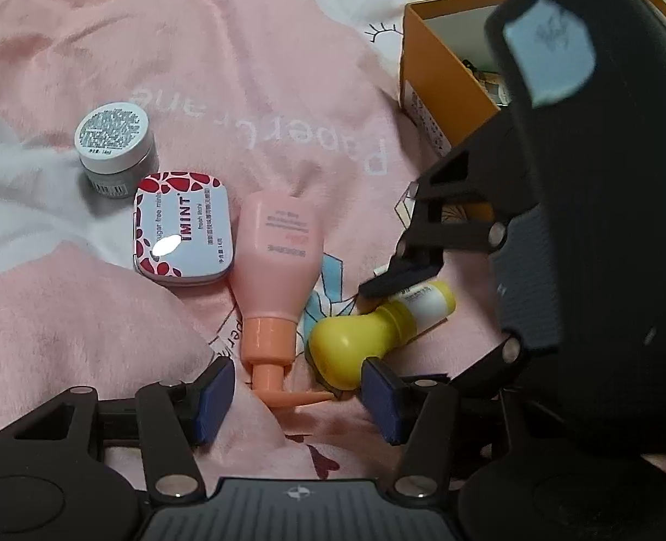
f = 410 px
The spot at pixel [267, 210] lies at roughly 19.5 centimetres from the camera.
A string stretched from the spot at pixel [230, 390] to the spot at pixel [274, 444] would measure 3.1 centimetres.
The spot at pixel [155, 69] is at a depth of 22.0 centimetres.
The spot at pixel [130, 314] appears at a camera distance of 13.7 centimetres.
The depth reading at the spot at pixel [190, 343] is 15.3 centimetres.
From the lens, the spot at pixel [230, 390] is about 13.8 centimetres away.
